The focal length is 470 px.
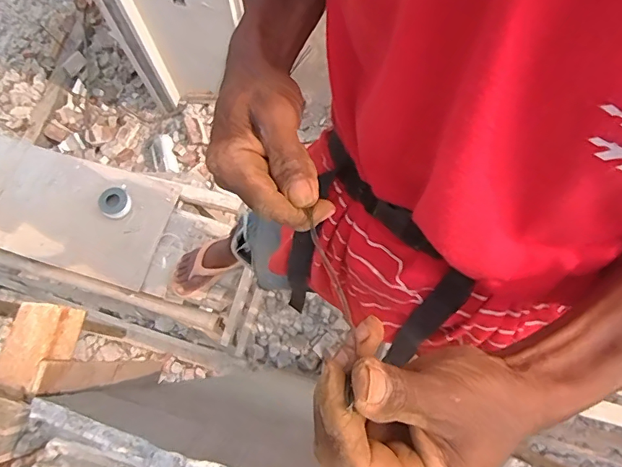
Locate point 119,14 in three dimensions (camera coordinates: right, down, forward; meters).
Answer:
(-0.866, -0.990, 2.083)

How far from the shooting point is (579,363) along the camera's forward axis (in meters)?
0.266

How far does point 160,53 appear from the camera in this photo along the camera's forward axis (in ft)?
7.513

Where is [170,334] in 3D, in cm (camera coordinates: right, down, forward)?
(-79.7, 56.8, 262.3)

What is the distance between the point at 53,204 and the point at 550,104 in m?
1.394

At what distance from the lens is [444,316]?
1.301 feet

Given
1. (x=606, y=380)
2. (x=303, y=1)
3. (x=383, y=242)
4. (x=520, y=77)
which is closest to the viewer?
(x=520, y=77)

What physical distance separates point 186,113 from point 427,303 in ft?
8.630

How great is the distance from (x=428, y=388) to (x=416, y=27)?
0.173 m

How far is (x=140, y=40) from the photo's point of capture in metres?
2.243

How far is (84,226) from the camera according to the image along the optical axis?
1303mm

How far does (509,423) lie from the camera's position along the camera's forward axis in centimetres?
23.0

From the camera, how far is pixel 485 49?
0.660ft

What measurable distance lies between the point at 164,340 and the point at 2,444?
2.418 meters

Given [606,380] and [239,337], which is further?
[239,337]

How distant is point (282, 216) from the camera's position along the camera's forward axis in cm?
28.6

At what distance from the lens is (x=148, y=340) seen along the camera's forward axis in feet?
8.533

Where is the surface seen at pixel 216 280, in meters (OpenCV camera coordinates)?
(-0.258, 0.128, 1.265)

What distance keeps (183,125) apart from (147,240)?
1.650m

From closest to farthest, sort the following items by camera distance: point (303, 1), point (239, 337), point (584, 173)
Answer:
point (584, 173) → point (303, 1) → point (239, 337)

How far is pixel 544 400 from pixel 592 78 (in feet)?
0.515

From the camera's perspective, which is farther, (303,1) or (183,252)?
(183,252)
